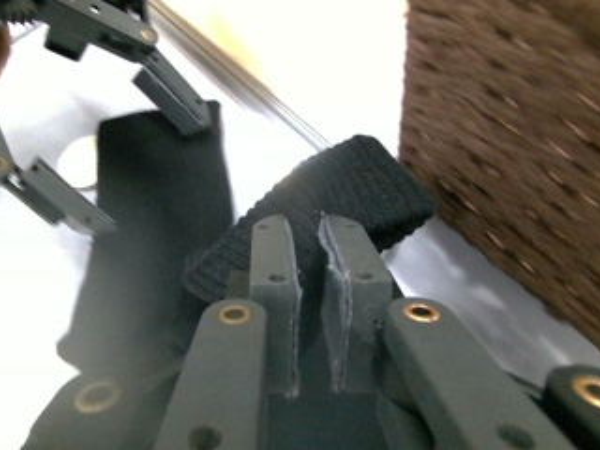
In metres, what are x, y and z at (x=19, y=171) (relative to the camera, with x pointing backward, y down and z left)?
(-0.142, -0.020, 0.103)

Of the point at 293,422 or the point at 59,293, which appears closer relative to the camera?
the point at 293,422

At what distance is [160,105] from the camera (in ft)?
0.648

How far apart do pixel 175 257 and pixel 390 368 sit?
131mm

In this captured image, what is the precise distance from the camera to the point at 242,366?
5.6 cm

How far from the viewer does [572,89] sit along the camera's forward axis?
9.4 centimetres

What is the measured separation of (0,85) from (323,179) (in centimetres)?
26.5

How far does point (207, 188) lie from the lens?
0.653ft

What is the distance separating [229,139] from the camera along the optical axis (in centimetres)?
22.0

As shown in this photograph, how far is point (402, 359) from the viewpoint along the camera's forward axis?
65 mm

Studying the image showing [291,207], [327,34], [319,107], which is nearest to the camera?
[291,207]

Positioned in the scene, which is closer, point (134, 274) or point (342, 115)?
point (134, 274)

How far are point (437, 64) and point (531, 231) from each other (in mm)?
65

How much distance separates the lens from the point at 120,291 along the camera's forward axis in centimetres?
17.0

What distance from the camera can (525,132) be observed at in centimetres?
11.6

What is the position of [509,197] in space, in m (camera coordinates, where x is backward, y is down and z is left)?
(-0.141, -0.009, -0.070)

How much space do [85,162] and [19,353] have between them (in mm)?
105

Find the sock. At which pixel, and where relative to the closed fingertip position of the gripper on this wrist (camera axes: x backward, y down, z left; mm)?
[360,184], offset (-28, -20, -20)
